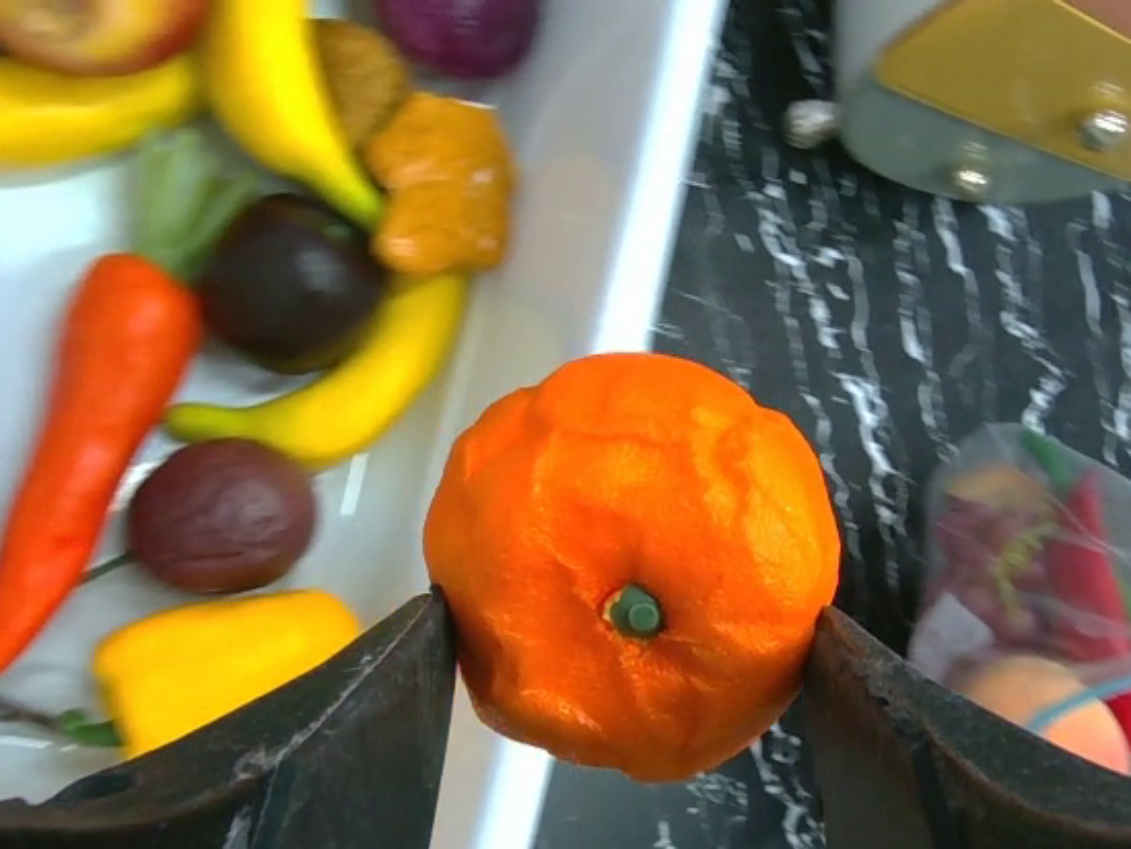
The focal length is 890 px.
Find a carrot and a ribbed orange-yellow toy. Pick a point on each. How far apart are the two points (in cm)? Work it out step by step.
Carrot: pixel (130, 328), depth: about 28.7 cm
Ribbed orange-yellow toy: pixel (627, 524), depth: about 12.5 cm
Difference in the image plane: about 17.4 cm
Depth difference = 28.7 - 12.5 = 16.2 cm
Total distance = sqrt(difference in the image plane^2 + depth difference^2) = sqrt(17.4^2 + 16.2^2) = 23.8 cm
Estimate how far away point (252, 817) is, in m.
0.07
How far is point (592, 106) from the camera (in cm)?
31.6
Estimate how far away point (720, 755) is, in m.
0.14
